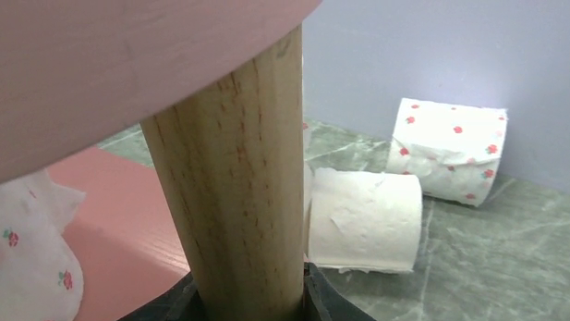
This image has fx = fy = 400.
Input: If x runs from the photo's left edge rightward, is the plain white roll located at (364, 220)'s x minus the wooden post located at (239, 185)'s x positive?
Output: yes
Input: Cutting a taut straight cable from the camera to each object, which object, the plain white roll located at (364, 220) or the wooden post located at (239, 185), gets the longer cable?
Output: the plain white roll
Input: If the plain white roll located at (364, 220) were perfectly sharp in this shot, would any blur on the wooden post located at (239, 185) come from it being in front of the focus or behind the focus?
Output: in front of the focus
Input: If the wooden post located at (239, 185) is going to bump into the speckled roll located at (449, 150) by moving sideways, it has to move which way in the picture, left or right?
Output: right
Input: Which way should the speckled roll located at (449, 150) slide to get closer to the centre of the photo, right or left?
Output: left
